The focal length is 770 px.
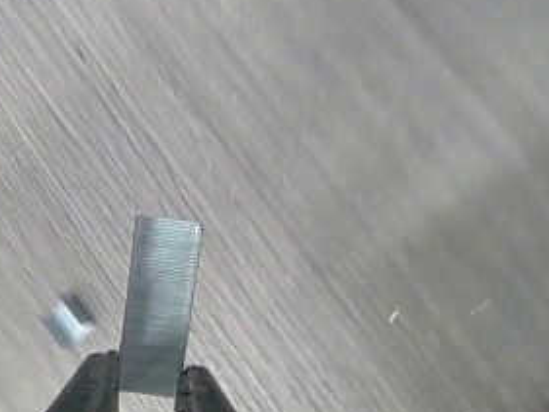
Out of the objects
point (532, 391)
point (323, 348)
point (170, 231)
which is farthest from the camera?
point (323, 348)

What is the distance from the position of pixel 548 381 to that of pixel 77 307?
148 mm

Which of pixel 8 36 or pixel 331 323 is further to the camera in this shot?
pixel 8 36

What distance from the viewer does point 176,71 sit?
247 millimetres

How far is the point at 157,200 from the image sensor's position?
24.9 centimetres

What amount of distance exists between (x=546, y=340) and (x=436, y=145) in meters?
0.059

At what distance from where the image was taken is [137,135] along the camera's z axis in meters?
0.252

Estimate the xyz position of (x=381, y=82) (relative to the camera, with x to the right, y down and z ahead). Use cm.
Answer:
(2.9, -3.4, 22.3)

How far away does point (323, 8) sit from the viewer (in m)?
0.230

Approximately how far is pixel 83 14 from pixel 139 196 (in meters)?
0.066

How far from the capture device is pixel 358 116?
0.226 meters

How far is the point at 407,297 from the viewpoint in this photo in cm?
22.0

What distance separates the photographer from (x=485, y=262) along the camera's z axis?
0.212 metres

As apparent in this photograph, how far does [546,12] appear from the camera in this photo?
8.22 inches

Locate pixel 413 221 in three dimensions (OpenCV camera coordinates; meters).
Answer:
(0.038, 0.005, 0.219)

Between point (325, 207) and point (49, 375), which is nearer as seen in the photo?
point (325, 207)

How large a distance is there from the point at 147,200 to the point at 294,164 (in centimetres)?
5.1

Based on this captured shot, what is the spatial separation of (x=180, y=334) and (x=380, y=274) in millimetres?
97

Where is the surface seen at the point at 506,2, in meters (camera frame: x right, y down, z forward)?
(0.059, -0.051, 0.212)

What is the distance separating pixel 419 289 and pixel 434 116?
0.156 ft

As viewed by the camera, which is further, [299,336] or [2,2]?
[2,2]

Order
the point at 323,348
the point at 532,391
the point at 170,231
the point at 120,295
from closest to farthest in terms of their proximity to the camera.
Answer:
the point at 170,231 < the point at 532,391 < the point at 323,348 < the point at 120,295

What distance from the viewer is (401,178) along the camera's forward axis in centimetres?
22.1
